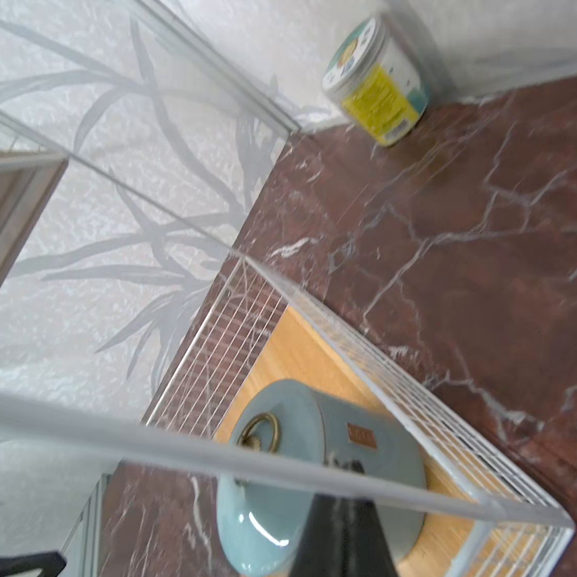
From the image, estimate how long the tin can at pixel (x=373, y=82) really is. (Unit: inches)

About 4.2 in

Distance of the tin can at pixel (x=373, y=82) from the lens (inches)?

About 13.2 in

